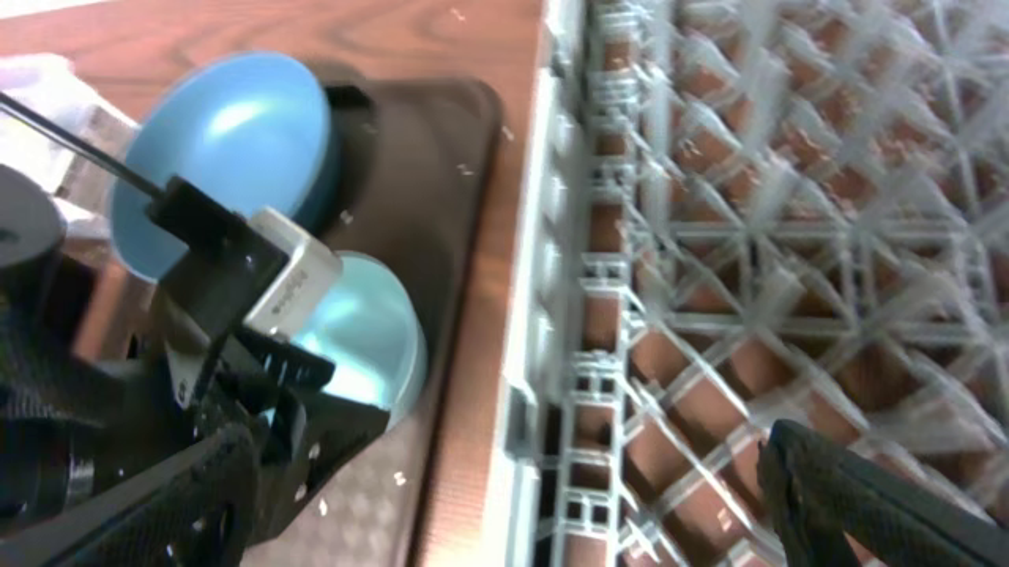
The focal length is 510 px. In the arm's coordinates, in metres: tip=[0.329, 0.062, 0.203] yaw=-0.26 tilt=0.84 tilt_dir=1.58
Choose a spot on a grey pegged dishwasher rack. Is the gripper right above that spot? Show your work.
Grey pegged dishwasher rack: pixel (762, 276)
Spot straight below the gripper: (609, 477)
Offset right in the picture ~ 0.092 m
Offset up in the picture ~ 0.104 m
Picture right, in the arm's axes = (cos(yaw), sin(yaw)) = (cos(-0.26), sin(-0.26)) = (0.966, -0.257)
Picture up, in the arm's axes = (-sin(yaw), cos(yaw)) = (0.257, 0.966)
Move = offset right * picture right + offset up * picture up = 0.092 * (0.966, -0.257) + 0.104 * (0.257, 0.966) = (0.116, 0.077) m
Target = tip + move = (0.329, 0.062) + (0.116, 0.077) = (0.445, 0.139) m
Distance to move = sqrt(0.116**2 + 0.077**2) = 0.139 m
Lined up (within 0.02 m)? 0.139 >= 0.02, so no
